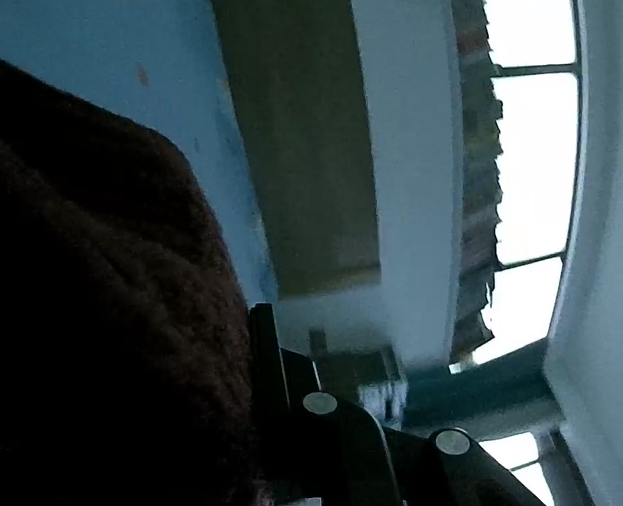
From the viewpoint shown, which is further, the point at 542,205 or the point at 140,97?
the point at 542,205

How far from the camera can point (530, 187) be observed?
2.27 meters

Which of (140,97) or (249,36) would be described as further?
(249,36)

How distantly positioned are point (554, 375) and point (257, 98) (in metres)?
2.79

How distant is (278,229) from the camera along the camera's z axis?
6.794ft

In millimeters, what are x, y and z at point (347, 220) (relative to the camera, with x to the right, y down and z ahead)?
(169, -148, 2091)

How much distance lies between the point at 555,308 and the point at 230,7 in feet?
8.84

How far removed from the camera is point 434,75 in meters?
1.83

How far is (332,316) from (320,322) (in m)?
0.08

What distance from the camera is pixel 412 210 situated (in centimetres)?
214.0

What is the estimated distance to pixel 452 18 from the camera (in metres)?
1.71

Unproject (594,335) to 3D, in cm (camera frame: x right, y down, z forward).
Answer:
(189.1, 58.8, 247.2)

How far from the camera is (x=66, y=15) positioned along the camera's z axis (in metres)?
0.42

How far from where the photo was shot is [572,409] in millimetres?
2593

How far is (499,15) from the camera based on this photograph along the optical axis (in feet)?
5.88

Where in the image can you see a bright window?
(531,150)

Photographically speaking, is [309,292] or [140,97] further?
[309,292]

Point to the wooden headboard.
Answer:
[292, 107]

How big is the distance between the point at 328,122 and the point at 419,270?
0.94 m
